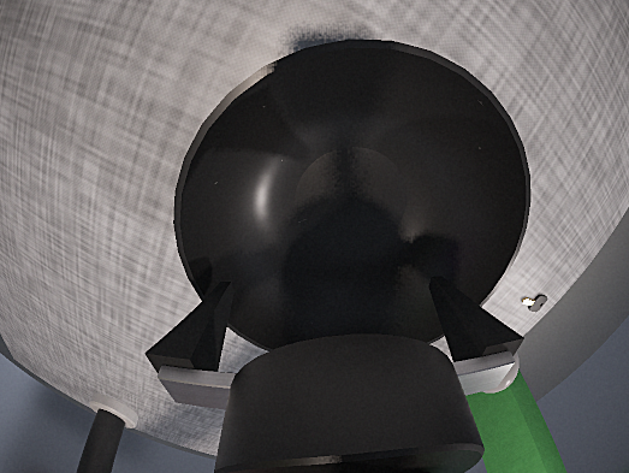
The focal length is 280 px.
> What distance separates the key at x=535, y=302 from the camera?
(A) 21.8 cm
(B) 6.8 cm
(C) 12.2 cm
(A) 21.8 cm
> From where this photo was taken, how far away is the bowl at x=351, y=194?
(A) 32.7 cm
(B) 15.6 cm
(B) 15.6 cm
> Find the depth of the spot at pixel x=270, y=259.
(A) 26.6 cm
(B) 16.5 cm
(B) 16.5 cm
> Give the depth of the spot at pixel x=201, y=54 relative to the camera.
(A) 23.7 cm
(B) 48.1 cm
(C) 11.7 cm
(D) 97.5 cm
(C) 11.7 cm
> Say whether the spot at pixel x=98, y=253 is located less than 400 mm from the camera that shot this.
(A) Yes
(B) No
(A) Yes
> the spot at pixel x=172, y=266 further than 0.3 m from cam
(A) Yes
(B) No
(B) No
